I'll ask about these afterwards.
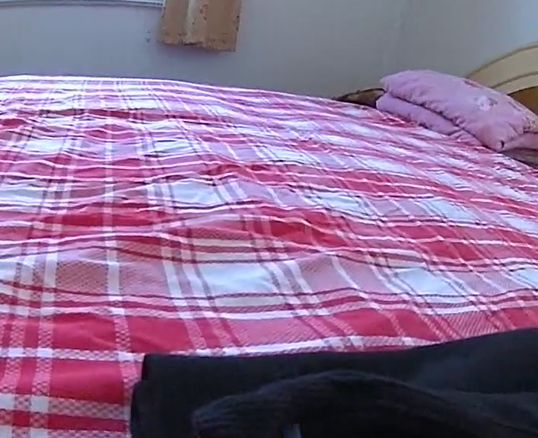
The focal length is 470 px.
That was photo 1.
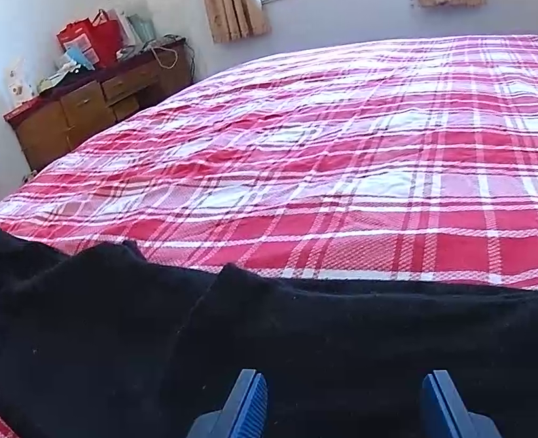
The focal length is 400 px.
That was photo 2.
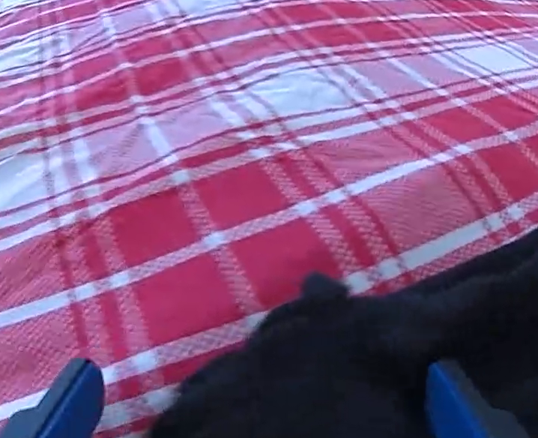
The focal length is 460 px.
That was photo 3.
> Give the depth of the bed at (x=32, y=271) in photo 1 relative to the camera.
250mm.
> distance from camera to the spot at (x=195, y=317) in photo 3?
Around 152mm.
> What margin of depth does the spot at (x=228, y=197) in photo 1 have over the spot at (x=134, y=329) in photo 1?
Looks like 213mm.
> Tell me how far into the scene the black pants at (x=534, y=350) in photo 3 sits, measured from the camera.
Roughly 126mm from the viewpoint.
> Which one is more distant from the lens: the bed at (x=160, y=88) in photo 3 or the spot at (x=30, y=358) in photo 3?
The bed at (x=160, y=88) in photo 3, by depth.
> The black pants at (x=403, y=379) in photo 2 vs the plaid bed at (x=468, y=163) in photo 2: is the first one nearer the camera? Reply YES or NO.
YES
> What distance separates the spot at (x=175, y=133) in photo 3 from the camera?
It's 226mm away.
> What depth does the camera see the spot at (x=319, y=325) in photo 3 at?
Its depth is about 131mm.
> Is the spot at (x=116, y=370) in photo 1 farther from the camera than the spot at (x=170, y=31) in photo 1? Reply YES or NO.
NO
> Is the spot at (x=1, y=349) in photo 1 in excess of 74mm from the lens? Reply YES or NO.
YES
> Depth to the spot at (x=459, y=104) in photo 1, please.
Somewhere near 1393mm.
